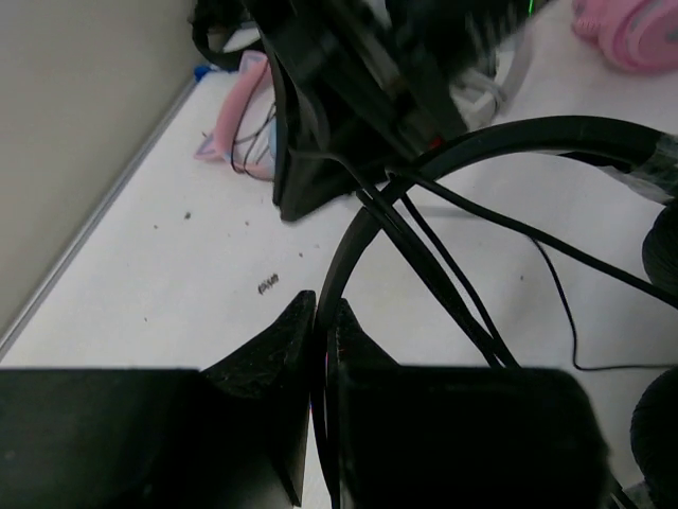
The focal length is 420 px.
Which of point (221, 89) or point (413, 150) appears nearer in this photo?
point (413, 150)

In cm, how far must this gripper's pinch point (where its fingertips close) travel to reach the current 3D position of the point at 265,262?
34.1

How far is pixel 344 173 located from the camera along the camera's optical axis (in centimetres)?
19.6

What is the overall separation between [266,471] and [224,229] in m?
0.482

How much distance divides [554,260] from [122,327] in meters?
0.494

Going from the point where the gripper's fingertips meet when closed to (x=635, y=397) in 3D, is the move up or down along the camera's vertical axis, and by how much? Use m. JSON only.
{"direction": "down", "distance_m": 0.091}

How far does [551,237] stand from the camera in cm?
37.8

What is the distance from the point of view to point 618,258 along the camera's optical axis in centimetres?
36.0

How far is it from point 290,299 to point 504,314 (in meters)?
0.216

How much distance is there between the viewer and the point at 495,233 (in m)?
0.404

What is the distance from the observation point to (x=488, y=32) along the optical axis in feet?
0.457

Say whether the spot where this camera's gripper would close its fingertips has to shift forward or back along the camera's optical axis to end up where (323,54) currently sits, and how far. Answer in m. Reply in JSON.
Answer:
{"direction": "back", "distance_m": 0.031}

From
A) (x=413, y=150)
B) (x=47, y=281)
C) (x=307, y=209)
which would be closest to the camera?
(x=413, y=150)

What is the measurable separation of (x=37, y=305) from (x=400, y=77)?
25.91 inches

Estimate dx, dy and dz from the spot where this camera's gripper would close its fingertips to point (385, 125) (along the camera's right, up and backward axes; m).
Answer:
(0.022, 0.063, 0.002)

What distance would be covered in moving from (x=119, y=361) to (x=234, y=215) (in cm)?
22.3

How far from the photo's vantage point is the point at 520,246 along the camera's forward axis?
1.285ft

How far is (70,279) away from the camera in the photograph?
1.901 feet

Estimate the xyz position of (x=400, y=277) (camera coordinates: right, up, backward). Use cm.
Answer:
(6.2, -1.9, -42.0)

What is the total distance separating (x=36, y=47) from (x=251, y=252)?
1.211 ft

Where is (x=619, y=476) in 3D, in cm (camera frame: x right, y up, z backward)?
(20.7, -16.2, -30.5)

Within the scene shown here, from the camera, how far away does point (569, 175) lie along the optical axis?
1.320 feet

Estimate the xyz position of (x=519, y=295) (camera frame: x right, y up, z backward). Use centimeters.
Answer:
(16.4, -3.4, -37.6)

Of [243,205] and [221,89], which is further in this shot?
[221,89]

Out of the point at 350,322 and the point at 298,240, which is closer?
the point at 350,322

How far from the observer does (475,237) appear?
410 millimetres

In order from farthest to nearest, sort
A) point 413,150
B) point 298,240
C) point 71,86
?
1. point 71,86
2. point 298,240
3. point 413,150
